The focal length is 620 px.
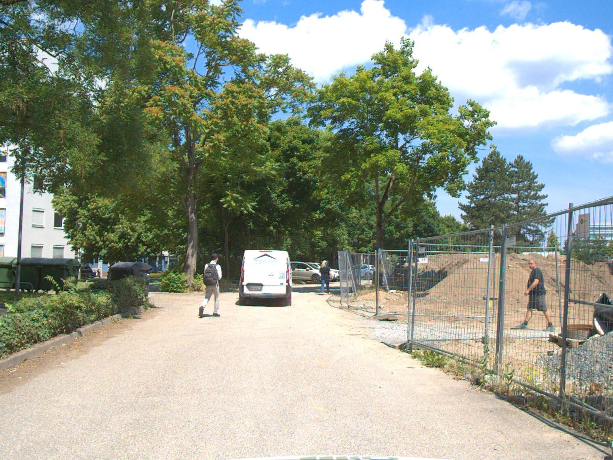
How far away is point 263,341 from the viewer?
1254cm

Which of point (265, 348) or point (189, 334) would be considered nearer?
point (265, 348)

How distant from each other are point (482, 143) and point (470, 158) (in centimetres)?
193

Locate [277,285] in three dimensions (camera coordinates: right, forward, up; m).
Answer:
(-1.06, 22.35, -1.88)

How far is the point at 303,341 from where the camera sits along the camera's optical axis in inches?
496

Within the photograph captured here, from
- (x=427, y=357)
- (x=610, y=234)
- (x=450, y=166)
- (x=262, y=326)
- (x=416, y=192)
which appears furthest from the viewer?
(x=416, y=192)

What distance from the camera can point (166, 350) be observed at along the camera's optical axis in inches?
425

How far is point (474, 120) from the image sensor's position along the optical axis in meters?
29.1

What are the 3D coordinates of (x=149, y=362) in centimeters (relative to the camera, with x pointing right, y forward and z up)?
(-233, 923, -188)

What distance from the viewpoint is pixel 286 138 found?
40.5 metres

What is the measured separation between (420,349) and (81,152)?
281 inches

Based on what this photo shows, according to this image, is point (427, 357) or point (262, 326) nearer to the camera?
point (427, 357)

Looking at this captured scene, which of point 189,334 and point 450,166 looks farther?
point 450,166

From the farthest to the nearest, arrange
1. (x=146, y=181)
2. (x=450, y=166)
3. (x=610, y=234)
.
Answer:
(x=450, y=166)
(x=146, y=181)
(x=610, y=234)

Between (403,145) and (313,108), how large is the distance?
16.0 ft

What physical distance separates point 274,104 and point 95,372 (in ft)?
78.6

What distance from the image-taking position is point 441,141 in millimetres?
26692

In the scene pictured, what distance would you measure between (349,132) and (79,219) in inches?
903

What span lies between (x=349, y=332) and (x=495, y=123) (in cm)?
1717

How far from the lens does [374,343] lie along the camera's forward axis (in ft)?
41.1

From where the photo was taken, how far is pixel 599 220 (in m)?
5.77

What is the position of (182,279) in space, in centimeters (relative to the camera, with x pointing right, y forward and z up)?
(-566, 2852, -214)

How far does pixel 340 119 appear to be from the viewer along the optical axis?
105 ft
